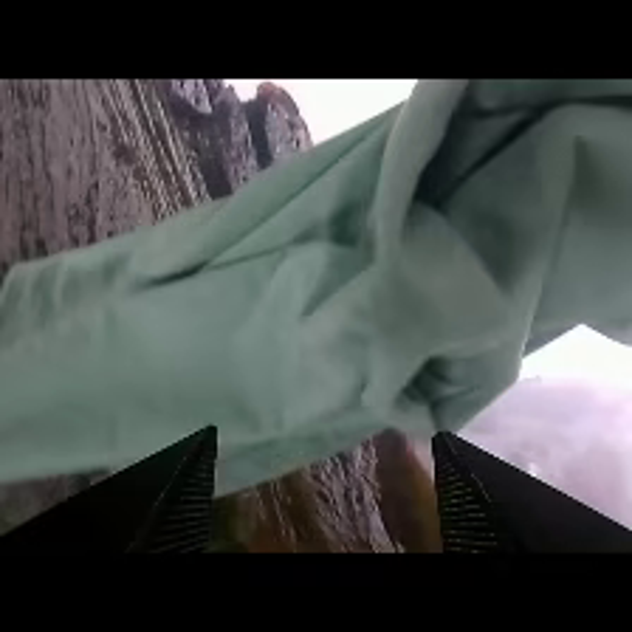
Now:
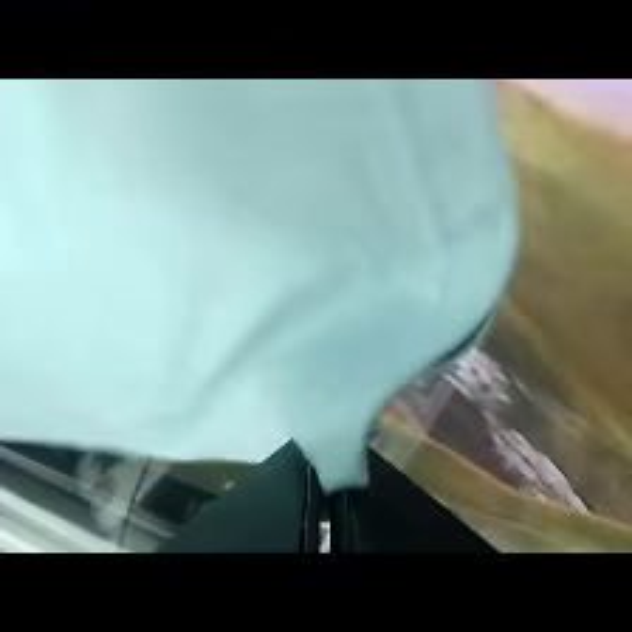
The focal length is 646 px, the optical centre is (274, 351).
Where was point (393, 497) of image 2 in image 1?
on the gripper
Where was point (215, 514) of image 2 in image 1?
on the gripper
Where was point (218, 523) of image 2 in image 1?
on the gripper
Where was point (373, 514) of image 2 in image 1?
on the gripper
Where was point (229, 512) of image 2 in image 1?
on the gripper
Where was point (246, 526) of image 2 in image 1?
on the gripper
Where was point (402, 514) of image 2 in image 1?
on the gripper
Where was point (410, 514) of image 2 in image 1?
on the gripper
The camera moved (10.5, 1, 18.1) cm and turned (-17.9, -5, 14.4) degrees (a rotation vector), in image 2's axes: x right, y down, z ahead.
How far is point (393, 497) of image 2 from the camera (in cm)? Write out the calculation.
Same point in image 1: it moves with the camera, so can't triangulate
Depth ≈ 11.9 cm
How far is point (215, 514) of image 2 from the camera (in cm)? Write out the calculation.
Same point in image 1: it moves with the camera, so can't triangulate
Depth ≈ 11.4 cm
